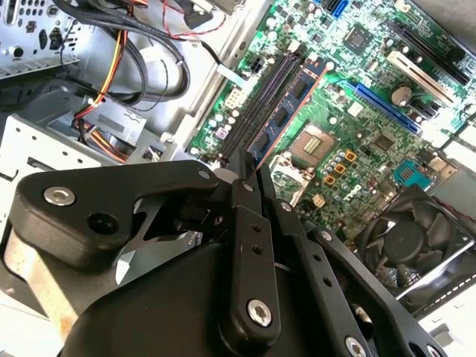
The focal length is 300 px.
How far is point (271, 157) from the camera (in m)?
0.347
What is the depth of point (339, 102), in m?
0.314
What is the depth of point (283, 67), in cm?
29.4
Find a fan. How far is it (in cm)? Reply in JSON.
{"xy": [406, 237], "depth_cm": 28.0}
